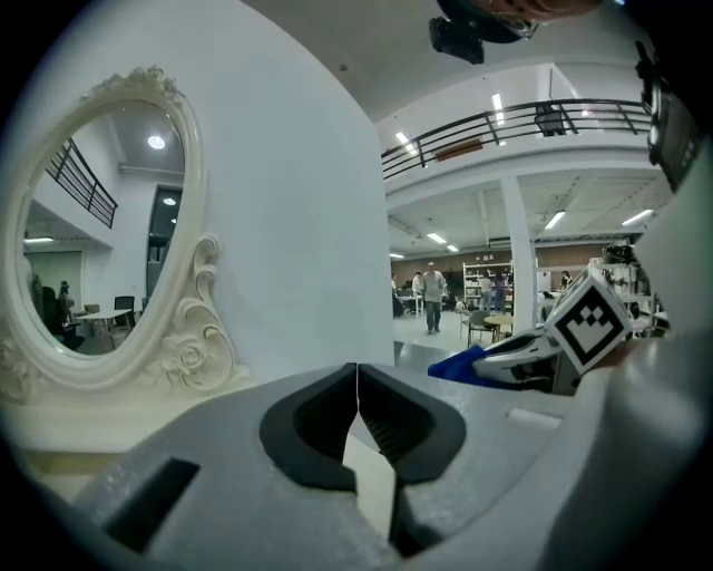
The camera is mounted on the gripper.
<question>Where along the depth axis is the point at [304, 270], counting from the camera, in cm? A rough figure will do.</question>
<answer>about 47 cm</answer>
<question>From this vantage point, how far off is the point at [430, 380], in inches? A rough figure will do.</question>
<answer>about 3 in</answer>
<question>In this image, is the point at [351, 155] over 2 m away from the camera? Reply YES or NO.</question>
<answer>NO</answer>
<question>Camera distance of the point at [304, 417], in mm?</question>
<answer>about 57 mm</answer>
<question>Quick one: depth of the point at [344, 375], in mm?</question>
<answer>about 90 mm</answer>
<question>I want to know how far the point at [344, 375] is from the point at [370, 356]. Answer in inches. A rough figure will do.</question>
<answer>about 26 in</answer>
